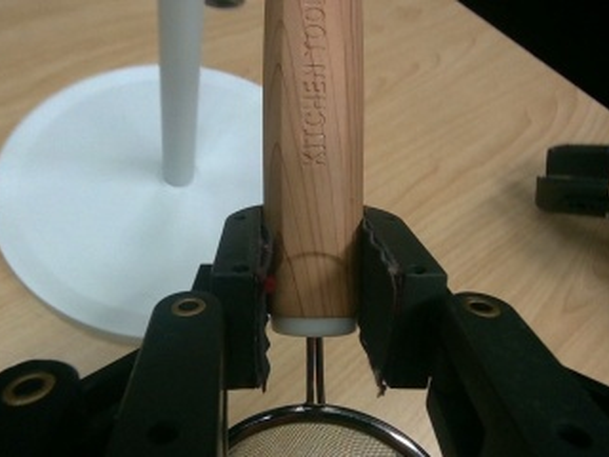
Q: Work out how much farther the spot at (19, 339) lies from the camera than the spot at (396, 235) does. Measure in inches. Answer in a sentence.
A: Depth difference is 3.9 inches.
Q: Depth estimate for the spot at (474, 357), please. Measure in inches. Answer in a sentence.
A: Its depth is about 2.5 inches.
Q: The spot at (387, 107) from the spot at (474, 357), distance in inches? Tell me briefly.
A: Straight line: 12.5 inches.
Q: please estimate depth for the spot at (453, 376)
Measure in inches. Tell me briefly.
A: 2.9 inches.
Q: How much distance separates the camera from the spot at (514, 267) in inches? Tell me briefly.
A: 11.6 inches.
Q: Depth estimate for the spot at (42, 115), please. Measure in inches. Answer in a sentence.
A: It's 9.9 inches away.
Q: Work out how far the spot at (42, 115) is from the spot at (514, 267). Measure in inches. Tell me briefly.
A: Best guess: 13.0 inches.
